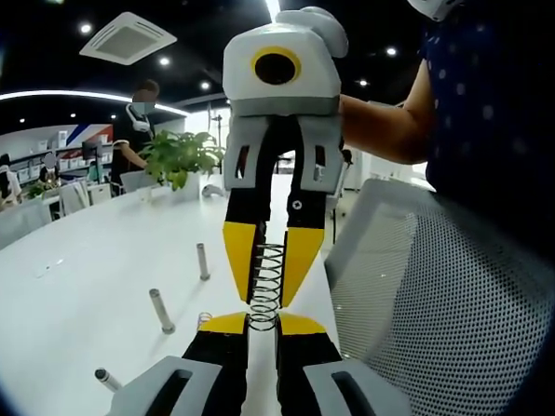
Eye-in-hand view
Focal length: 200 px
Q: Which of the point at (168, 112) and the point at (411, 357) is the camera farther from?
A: point at (168, 112)
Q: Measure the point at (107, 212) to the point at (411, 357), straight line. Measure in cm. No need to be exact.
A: 103
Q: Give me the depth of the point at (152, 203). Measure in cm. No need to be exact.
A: 78
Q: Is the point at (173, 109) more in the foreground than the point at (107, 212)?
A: No
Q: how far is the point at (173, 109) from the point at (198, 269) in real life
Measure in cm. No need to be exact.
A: 559
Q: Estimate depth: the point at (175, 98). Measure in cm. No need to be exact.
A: 386
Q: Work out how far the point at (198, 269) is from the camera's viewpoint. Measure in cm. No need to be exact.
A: 30
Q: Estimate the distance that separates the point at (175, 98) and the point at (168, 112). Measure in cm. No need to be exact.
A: 84
